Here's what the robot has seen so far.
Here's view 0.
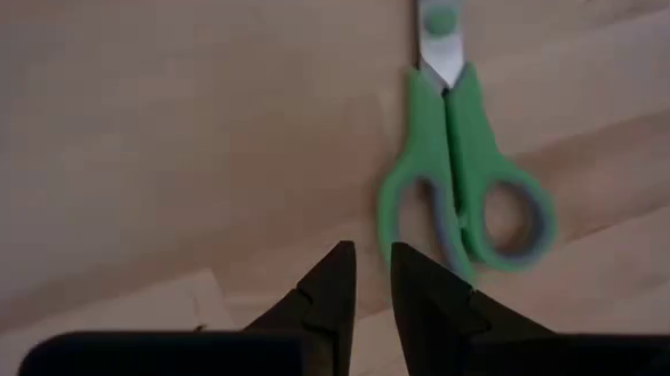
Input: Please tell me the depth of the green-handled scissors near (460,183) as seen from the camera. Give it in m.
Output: Along the camera's viewing axis, the green-handled scissors near (460,183) are 0.146 metres out.
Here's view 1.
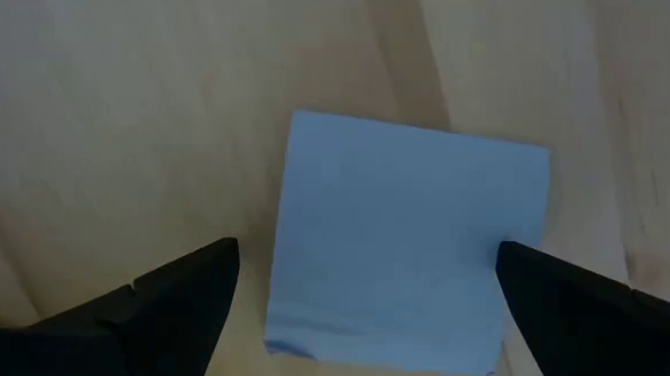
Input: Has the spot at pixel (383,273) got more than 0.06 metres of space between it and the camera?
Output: yes
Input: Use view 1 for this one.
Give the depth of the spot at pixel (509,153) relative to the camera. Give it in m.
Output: The spot at pixel (509,153) has a depth from the camera of 0.109 metres.
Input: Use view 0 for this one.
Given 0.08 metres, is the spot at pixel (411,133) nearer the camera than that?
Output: no
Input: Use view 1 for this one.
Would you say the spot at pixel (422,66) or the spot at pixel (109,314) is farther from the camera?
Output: From the camera's viewpoint, the farther of the spot at pixel (422,66) and the spot at pixel (109,314) is the spot at pixel (422,66).
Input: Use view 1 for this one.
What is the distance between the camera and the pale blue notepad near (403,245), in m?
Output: Measured from the camera, the pale blue notepad near (403,245) is 0.112 metres away.
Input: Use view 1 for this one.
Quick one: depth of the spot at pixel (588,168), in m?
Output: The picture puts the spot at pixel (588,168) at a depth of 0.116 metres.
